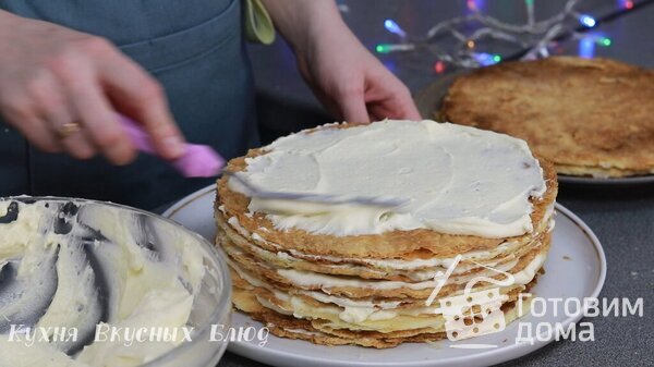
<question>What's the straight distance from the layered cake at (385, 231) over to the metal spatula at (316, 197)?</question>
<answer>Around 57 mm</answer>
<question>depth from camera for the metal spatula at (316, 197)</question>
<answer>Around 974 mm</answer>
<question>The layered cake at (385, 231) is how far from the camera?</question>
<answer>Around 948 mm</answer>
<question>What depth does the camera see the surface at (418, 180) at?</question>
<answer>Around 1012 mm</answer>
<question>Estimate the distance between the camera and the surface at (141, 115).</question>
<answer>Around 933 mm</answer>
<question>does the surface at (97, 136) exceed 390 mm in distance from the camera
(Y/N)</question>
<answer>Y</answer>
